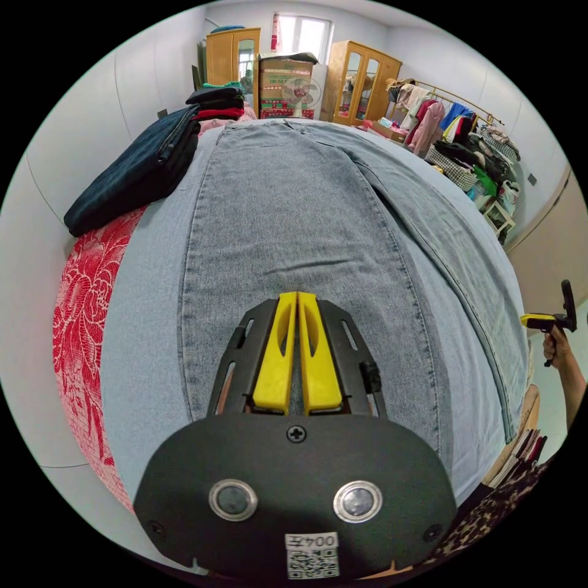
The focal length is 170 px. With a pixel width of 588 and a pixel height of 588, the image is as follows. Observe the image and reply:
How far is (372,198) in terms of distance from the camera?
0.788ft

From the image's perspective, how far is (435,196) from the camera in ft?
1.042

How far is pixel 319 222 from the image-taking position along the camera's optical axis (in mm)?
221

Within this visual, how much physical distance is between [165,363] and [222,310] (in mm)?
83

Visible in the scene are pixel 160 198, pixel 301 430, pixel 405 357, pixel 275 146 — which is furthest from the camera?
pixel 275 146

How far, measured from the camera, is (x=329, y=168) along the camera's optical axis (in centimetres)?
27.8

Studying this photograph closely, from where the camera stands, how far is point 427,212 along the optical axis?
27.7 cm

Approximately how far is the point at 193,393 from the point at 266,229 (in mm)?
201

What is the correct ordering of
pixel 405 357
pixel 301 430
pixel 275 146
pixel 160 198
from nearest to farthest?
pixel 301 430, pixel 405 357, pixel 160 198, pixel 275 146

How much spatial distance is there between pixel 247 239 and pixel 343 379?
18.9 centimetres

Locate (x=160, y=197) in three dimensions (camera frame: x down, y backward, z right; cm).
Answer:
(-19.3, -23.1, -25.8)

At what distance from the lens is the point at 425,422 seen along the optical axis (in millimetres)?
130

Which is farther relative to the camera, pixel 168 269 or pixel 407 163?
pixel 407 163

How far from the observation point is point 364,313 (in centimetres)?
17.5

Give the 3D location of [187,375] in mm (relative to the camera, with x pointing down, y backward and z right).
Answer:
(72, -137, -105)

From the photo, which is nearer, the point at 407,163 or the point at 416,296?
the point at 416,296

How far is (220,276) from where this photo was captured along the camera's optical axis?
179 millimetres

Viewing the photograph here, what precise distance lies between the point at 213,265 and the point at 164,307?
74 millimetres

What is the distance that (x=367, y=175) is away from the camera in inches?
10.16

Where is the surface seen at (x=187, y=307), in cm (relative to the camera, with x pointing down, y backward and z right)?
(0.8, -16.3, -11.6)

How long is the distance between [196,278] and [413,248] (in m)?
0.303

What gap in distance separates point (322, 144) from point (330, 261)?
0.338 meters

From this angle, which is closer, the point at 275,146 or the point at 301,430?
the point at 301,430
